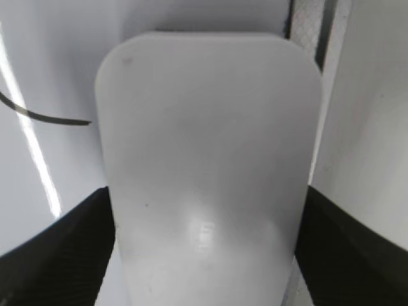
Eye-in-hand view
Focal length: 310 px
In this camera frame, the fingers aim at the eraser at [207, 165] once they move up.
Along the camera's viewing axis, the eraser at [207, 165] is 9.0 centimetres out.
